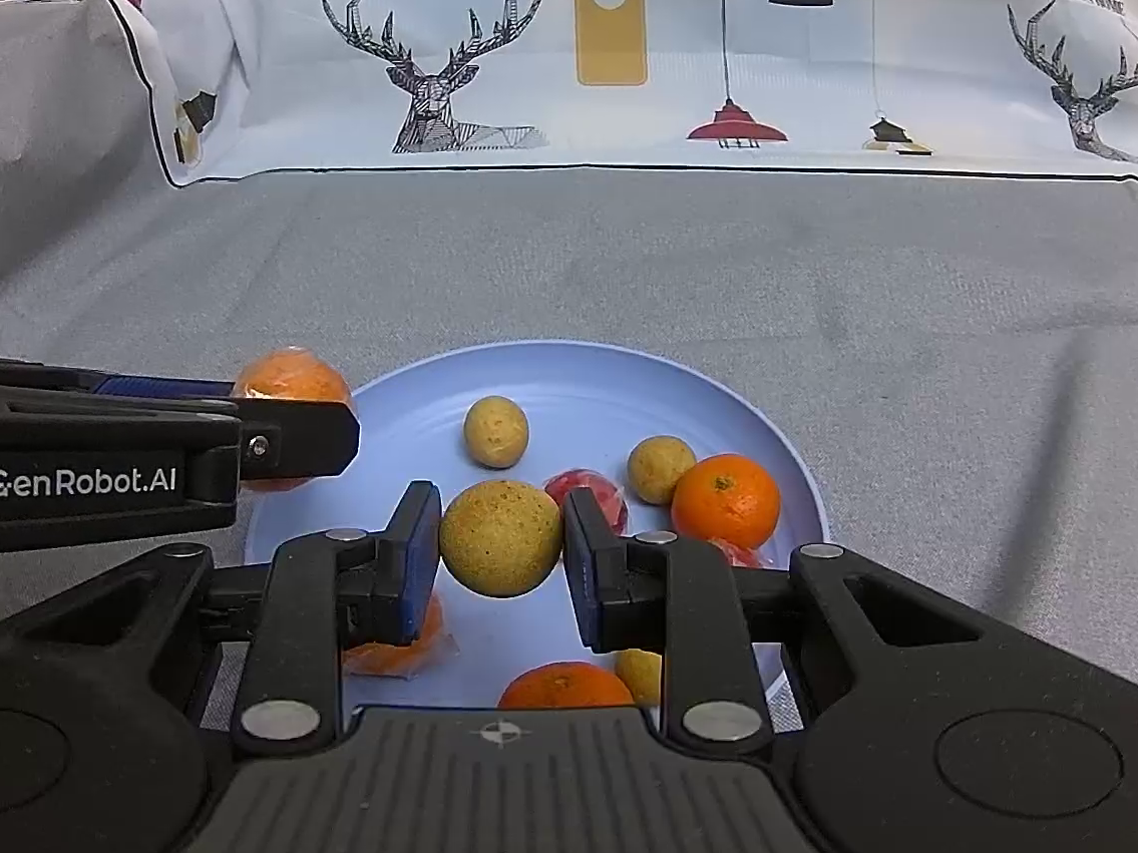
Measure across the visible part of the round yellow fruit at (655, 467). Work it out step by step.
Actual span ≈ 2.6 cm
Edge pixels: (637, 496), (675, 438)
Span in pixels = √((675 − 637)² + (496 − 438)²) = 69 px
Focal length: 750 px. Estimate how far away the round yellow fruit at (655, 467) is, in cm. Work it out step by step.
Depth = focal length × actual span ÷ span in pixels = 750 × 2.6 ÷ 69 = 28.3 cm
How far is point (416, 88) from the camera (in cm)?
63.4
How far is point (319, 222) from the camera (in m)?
0.493
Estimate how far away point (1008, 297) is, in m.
0.368
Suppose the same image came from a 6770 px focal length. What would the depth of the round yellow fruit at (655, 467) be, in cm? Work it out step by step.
Depth = focal length × actual span ÷ span in pixels = 6770 × 2.6 ÷ 69 = 255.1 cm
